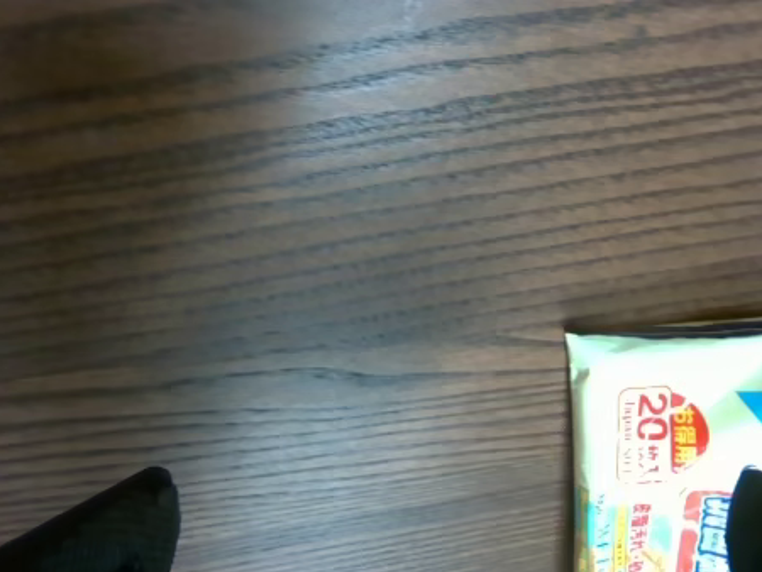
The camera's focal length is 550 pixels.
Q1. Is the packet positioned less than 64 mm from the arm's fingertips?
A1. No.

